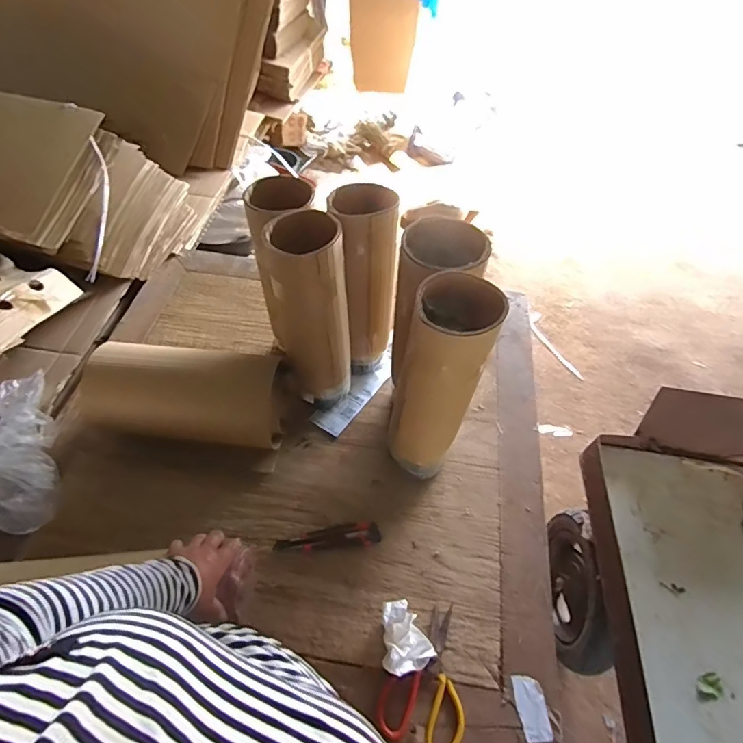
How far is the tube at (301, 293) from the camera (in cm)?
85.6
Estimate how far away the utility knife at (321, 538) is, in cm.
84.8
